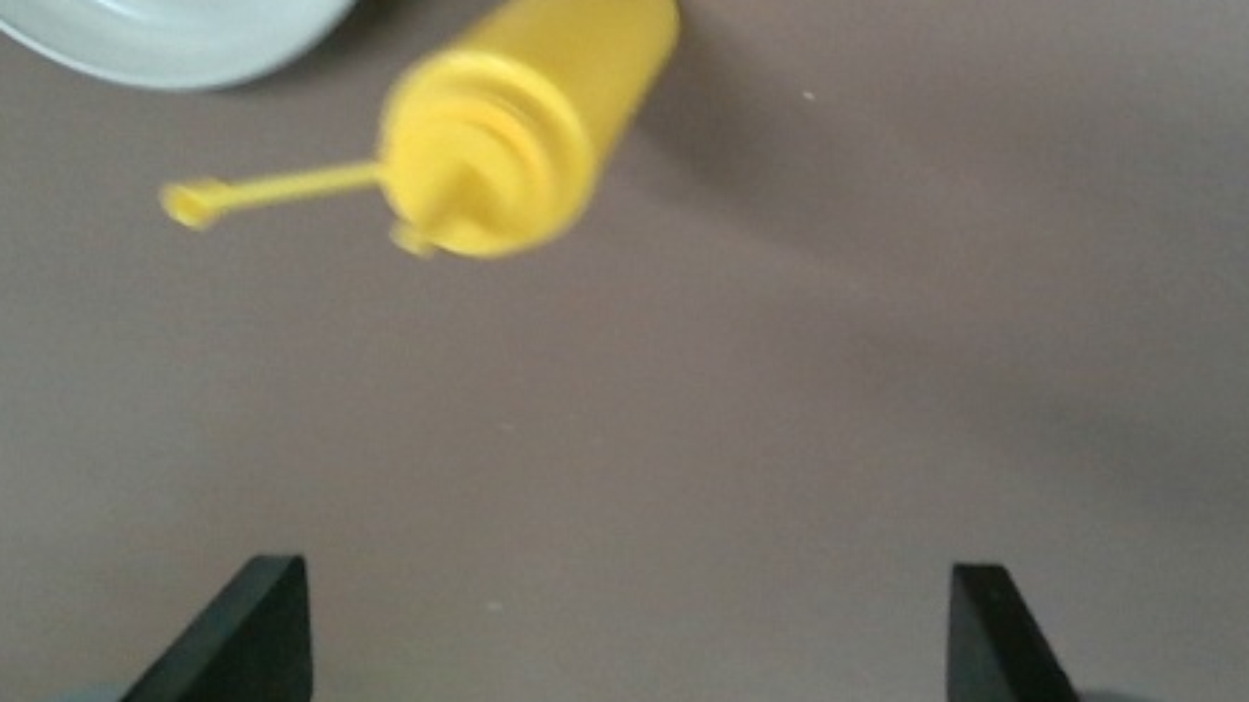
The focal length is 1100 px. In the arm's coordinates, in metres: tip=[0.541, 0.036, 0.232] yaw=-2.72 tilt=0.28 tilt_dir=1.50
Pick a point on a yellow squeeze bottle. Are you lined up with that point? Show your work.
Yellow squeeze bottle: at (500, 131)
Where the gripper would land: (763, 127)
Offset right in the picture ≈ -0.044 m
Offset up in the picture ≈ 0.045 m
Picture right, in the arm's axes = (cos(yaw), sin(yaw)) = (cos(-2.72), sin(-2.72)) = (-0.912, -0.409)
Picture up, in the arm's axes = (-sin(yaw), cos(yaw)) = (0.409, -0.912)
Move = offset right * picture right + offset up * picture up = -0.044 * (-0.912, -0.409) + 0.045 * (0.409, -0.912) = (0.059, -0.023) m
Target = tip + move = (0.541, 0.036) + (0.059, -0.023) = (0.600, 0.013) m
Distance to move = sqrt(0.059^2 + (-0.023)^2) = 0.063 m
Lined up (within 0.02 m)? 0.063 >= 0.02, so no
